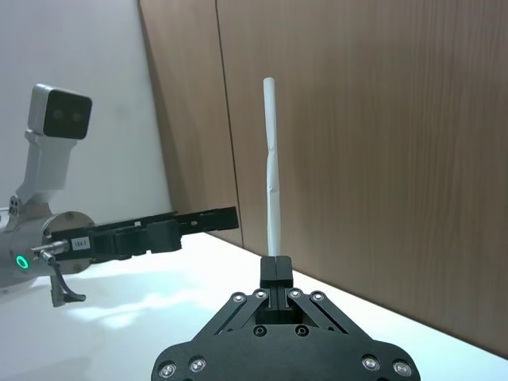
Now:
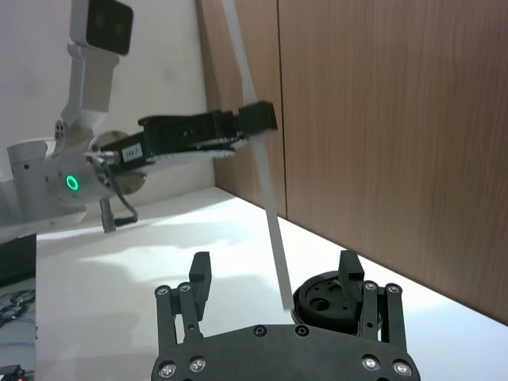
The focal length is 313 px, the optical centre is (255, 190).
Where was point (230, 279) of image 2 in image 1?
[189, 311]
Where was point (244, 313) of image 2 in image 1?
hidden
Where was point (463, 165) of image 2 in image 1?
[388, 187]
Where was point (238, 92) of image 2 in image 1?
[189, 126]
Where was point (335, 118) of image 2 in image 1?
[279, 150]
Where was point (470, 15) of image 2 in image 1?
[377, 63]
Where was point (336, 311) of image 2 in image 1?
hidden
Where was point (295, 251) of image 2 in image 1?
[252, 277]
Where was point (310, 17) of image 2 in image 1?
[250, 60]
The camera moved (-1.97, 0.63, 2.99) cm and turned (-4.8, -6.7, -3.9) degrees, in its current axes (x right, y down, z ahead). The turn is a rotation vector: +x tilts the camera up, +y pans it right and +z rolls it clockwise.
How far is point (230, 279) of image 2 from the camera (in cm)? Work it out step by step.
In image 1: (189, 311)
Lens distortion: small
Without the rotation = (189, 311) rotated by (4.8, 6.7, 3.9) degrees = (221, 277)
Parallax in x = 221 − 230 = -9 px, too small to triangulate
Estimated depth ≈ 52.9 cm
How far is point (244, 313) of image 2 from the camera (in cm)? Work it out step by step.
In image 1: hidden, so can't triangulate
Estimated depth ≈ 44.9 cm
